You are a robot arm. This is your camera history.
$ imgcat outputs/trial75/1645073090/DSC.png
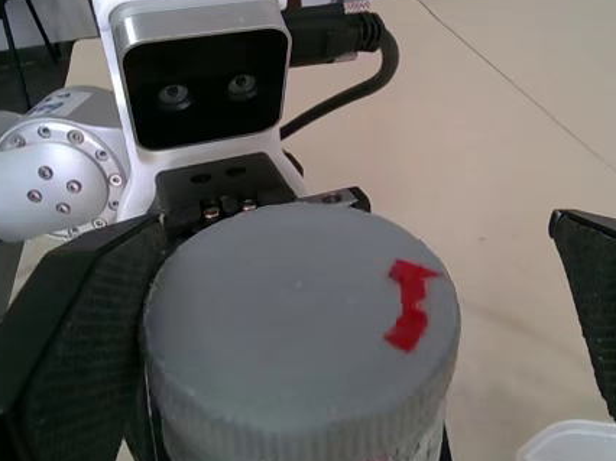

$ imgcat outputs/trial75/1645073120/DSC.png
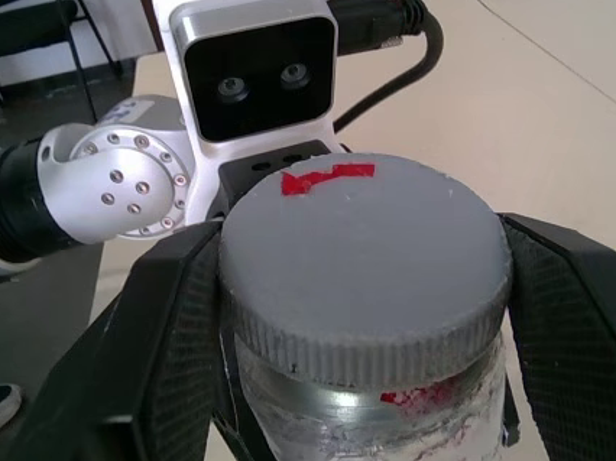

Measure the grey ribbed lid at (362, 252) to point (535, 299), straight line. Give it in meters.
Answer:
0.028 m.
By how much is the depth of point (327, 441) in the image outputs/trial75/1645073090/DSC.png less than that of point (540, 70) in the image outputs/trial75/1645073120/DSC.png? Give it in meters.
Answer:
0.446 m.
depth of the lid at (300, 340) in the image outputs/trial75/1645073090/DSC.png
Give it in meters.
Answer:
0.078 m.
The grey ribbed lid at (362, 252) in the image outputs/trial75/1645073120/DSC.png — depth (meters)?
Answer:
0.090 m.
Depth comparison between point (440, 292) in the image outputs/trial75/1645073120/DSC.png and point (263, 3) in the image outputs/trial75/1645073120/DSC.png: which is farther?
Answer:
Point (263, 3) in the image outputs/trial75/1645073120/DSC.png.
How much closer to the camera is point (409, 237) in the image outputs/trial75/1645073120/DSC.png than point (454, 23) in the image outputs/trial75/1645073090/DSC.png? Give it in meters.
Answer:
0.541 m.
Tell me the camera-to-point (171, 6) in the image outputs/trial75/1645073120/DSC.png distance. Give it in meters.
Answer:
0.137 m.
